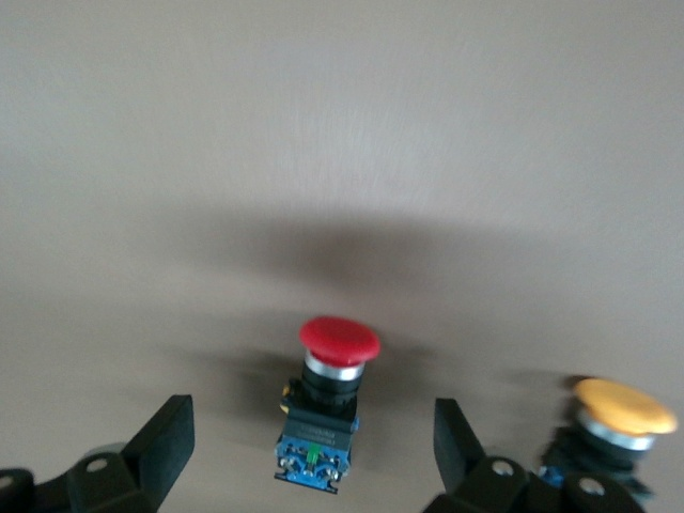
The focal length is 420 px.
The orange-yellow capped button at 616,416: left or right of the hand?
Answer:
Right.
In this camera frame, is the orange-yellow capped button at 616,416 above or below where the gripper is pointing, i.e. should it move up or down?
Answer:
Down.
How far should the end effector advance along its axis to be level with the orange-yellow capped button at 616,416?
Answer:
2.1 cm.
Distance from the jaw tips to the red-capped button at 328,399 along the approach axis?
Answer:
2.9 cm.
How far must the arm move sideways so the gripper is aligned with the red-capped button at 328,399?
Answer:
Right: 0.4 cm.
